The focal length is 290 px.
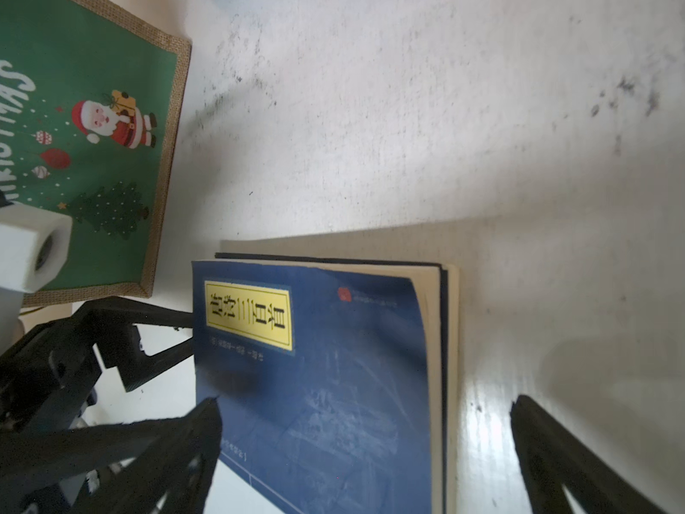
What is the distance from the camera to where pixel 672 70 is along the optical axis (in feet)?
0.273

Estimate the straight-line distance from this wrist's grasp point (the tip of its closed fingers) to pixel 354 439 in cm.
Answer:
4.1

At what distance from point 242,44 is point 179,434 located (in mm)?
252

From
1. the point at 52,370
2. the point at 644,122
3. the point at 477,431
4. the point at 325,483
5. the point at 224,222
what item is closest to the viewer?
the point at 644,122

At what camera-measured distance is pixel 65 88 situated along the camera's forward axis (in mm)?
245

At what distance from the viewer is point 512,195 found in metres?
0.111

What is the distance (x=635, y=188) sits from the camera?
89mm

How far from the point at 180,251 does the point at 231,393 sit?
0.162 meters

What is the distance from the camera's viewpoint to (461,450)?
12.3 cm

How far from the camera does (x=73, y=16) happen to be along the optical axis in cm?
23.7

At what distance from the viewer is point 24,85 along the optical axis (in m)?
0.231

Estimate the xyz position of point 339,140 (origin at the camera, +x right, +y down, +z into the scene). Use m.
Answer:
(-0.001, -0.063, 0.164)

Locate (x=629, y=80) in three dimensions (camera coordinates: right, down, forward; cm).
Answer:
(9.6, -5.5, 8.9)

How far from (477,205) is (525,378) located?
6.7cm

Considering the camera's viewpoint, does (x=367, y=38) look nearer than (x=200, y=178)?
Yes

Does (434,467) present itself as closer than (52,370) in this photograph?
Yes

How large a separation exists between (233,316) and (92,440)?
76mm

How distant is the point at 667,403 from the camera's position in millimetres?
85

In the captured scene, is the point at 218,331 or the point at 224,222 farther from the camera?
the point at 224,222

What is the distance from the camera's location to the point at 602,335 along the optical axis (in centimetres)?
9.4

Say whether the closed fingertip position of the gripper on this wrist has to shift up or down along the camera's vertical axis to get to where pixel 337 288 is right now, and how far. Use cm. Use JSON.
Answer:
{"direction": "up", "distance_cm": 3.6}

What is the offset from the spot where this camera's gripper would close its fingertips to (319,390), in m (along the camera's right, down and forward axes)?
(-0.017, 0.010, 0.043)

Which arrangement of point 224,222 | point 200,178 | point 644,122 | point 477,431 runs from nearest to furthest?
point 644,122 < point 477,431 < point 224,222 < point 200,178

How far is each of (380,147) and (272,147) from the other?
0.291ft

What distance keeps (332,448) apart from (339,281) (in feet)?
0.243

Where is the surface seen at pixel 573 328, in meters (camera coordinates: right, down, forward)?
(0.084, 0.024, 0.099)

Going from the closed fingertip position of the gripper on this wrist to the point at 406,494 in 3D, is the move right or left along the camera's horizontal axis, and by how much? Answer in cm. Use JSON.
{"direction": "right", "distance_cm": 2.0}
